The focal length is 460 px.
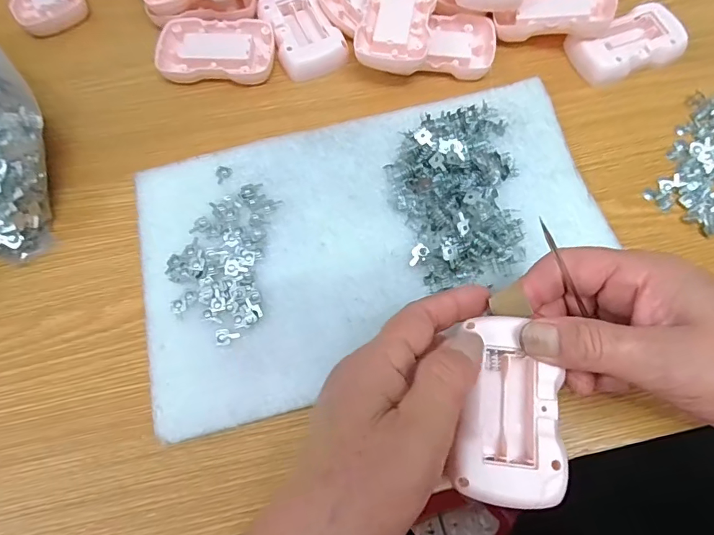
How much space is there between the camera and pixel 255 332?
28.4 centimetres

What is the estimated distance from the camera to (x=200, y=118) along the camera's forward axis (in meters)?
0.36

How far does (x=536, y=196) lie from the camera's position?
0.31 metres

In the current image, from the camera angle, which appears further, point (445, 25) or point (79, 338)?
point (445, 25)

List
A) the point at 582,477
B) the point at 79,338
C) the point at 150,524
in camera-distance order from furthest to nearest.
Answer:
1. the point at 582,477
2. the point at 79,338
3. the point at 150,524

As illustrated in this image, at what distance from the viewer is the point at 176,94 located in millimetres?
367

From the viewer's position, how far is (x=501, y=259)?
0.952 ft

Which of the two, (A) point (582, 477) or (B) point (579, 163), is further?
(A) point (582, 477)

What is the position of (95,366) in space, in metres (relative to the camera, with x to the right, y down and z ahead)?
(-0.164, 0.063, 0.294)

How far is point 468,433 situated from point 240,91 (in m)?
0.30

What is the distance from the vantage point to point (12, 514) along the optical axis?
0.27 metres

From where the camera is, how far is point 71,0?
0.39 m

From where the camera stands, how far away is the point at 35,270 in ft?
1.04

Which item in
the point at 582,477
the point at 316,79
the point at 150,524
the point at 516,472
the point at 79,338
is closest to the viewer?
the point at 516,472

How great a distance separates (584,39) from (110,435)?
1.420 ft

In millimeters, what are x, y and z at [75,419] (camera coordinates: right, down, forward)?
(-170, 92, 281)

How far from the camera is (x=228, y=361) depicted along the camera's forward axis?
0.913ft

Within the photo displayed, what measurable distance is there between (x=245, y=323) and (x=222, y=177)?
11.0cm

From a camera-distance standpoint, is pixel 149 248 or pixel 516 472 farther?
pixel 149 248

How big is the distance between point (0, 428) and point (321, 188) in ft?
0.81

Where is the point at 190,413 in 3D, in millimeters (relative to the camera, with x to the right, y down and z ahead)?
(-96, 84, 268)

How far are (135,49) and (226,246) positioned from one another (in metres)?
0.21

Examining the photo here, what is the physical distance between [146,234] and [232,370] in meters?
0.11
